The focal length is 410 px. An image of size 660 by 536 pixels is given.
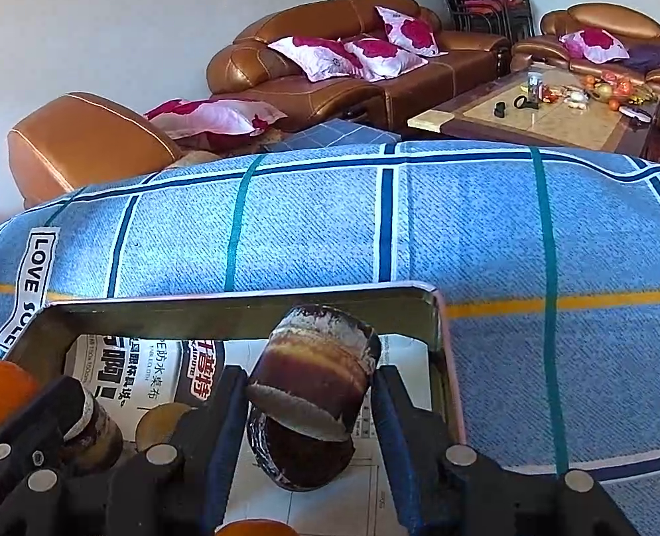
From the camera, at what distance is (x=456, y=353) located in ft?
0.565

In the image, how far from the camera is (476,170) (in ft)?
0.623

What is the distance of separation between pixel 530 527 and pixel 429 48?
2.955 meters

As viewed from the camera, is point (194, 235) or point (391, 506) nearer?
point (391, 506)

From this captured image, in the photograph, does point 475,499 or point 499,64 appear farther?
point 499,64

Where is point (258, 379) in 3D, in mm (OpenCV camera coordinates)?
(-19, 31, 107)

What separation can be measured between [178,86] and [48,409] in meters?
2.380

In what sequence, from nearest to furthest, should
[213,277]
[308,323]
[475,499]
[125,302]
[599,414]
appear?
1. [475,499]
2. [308,323]
3. [599,414]
4. [125,302]
5. [213,277]

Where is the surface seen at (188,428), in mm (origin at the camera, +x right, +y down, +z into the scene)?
(-32, 37, 84)

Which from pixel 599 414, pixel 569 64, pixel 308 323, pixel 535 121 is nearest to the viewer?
pixel 308 323

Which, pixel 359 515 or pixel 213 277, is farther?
pixel 213 277

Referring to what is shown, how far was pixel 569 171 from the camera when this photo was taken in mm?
180

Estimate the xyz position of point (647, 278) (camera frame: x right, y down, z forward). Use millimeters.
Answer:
(151, 4, 150)

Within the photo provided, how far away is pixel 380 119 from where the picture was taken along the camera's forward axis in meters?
1.882

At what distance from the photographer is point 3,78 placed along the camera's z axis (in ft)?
4.423

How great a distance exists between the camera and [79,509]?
58 mm

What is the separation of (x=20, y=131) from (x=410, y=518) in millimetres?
1259

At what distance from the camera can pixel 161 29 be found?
73.01 inches

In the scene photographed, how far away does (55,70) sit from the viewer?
60.49 inches

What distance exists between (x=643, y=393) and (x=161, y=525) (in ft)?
0.613

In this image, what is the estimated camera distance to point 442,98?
219.0cm

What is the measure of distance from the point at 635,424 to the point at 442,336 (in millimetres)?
101

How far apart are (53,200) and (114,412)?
202mm
